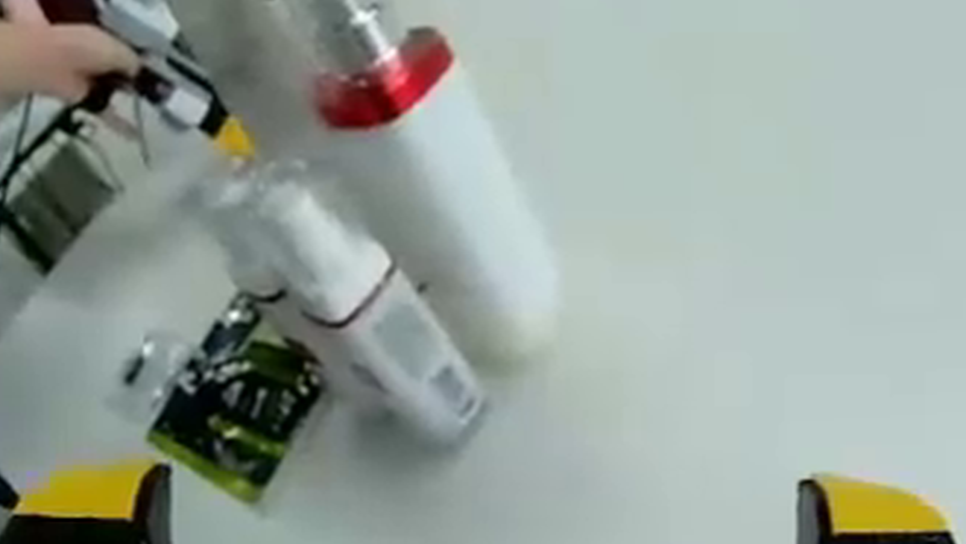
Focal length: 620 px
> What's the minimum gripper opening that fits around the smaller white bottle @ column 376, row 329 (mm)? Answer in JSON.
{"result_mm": 32}
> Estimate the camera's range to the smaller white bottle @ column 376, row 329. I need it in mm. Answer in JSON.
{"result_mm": 177}
